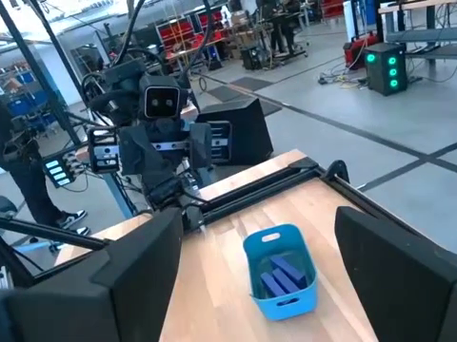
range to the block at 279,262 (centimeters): 53
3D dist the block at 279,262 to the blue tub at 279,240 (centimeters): 5
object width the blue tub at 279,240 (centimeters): 11
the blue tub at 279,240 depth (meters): 0.57
